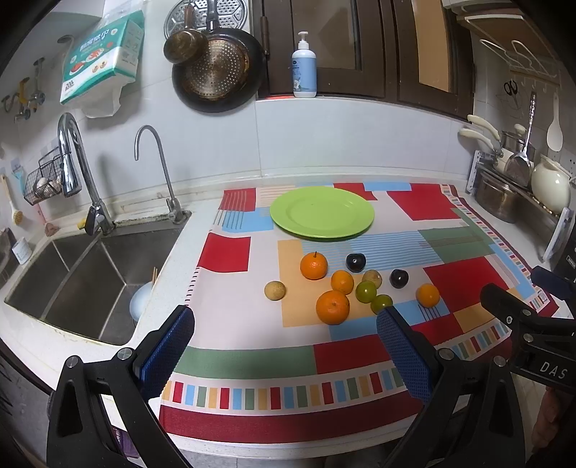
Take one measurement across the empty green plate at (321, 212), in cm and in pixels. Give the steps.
True size ≈ 21.8 cm
Edge pixels: (269, 212), (374, 212)
Size in pixels = 374 - 269 = 105 px
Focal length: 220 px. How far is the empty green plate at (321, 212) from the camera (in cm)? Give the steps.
Distance = focal length · true size / size in pixels = 220 · 21.8 / 105 = 45.7 cm
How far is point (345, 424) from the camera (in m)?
0.156
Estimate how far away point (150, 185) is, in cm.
55.1
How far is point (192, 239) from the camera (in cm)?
42.3
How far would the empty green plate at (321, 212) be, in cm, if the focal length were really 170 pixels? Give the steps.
Distance = focal length · true size / size in pixels = 170 · 21.8 / 105 = 35.3 cm
